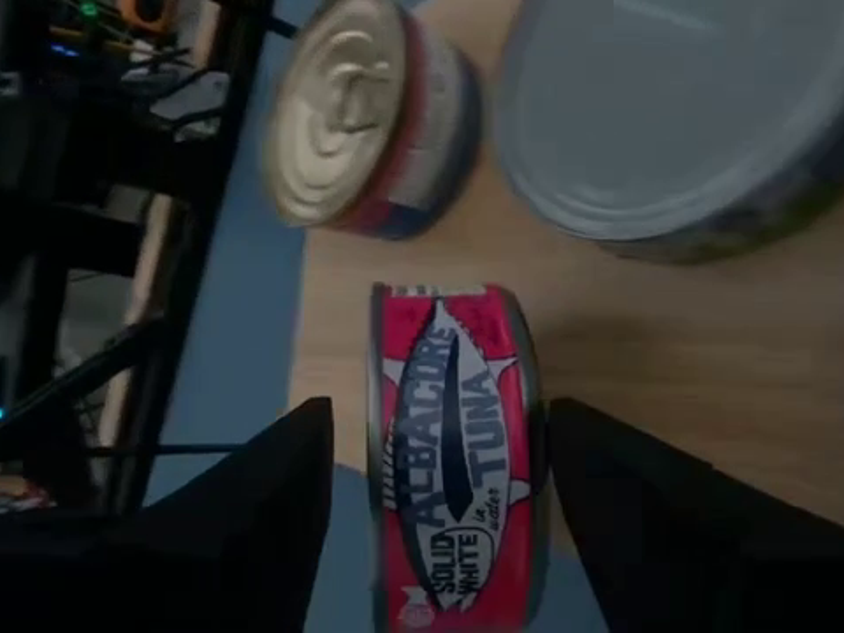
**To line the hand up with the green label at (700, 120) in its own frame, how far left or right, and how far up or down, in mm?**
Right by 51 millimetres, then up by 53 millimetres.

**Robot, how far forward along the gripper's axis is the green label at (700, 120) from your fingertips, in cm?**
2.6 centimetres.

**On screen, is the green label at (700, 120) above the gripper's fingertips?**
Yes.

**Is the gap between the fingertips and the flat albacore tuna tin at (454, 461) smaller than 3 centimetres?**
Yes.

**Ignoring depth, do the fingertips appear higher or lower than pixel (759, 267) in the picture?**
Lower.

